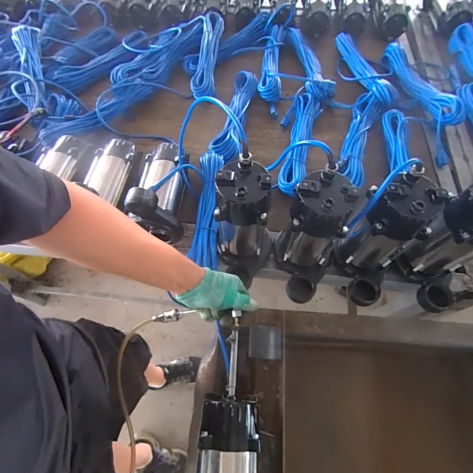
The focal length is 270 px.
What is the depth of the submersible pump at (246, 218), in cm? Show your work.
Endpoints: (246, 148), (245, 285)
Physical size ~ 25.1 cm
Size in the image = sqrt((246 - 245)**2 + (285 - 148)**2) = 137 px
Depth = focal length * physical size / size in the image = 270 * 25.1 / 137 = 49.5 cm
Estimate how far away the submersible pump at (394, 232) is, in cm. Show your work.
Endpoints: (431, 179), (347, 296)
Physical size ~ 25.2 cm
Size in the image = sqrt((431 - 347)**2 + (296 - 179)**2) = 144 px
Depth = focal length * physical size / size in the image = 270 * 25.2 / 144 = 47.2 cm
